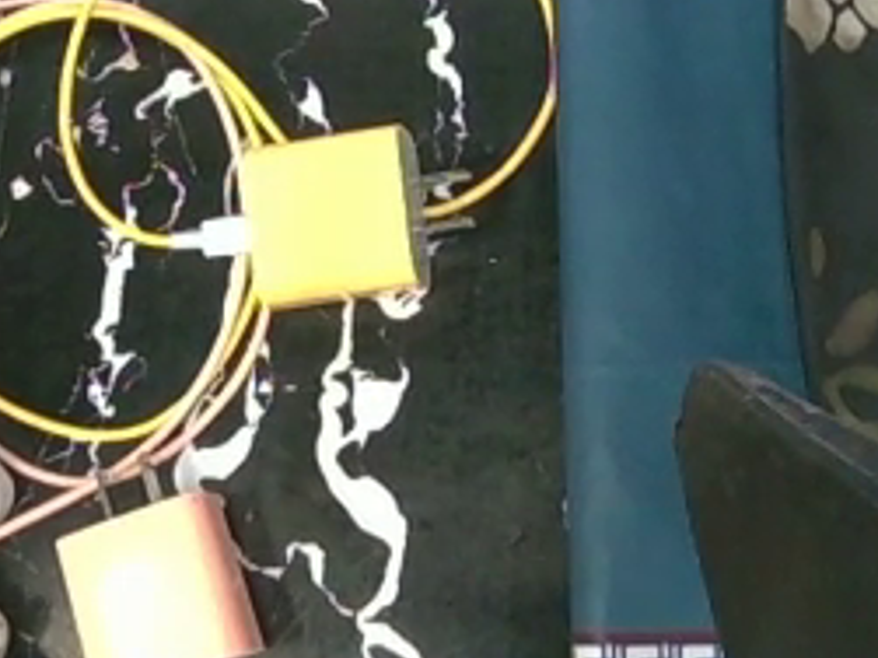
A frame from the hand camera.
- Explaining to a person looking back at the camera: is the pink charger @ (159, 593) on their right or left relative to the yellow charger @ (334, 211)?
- Right
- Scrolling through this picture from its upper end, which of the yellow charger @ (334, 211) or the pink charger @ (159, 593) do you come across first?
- The yellow charger
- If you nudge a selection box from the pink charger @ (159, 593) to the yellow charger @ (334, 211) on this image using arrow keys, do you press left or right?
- Right
